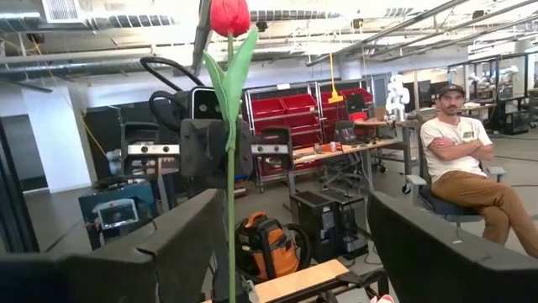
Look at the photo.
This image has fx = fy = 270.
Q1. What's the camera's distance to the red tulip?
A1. It's roughly 22.8 cm from the lens.

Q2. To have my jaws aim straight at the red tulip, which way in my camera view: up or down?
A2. Move the hand up.

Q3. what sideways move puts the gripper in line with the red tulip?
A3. Should be 4.4 cm to the left.

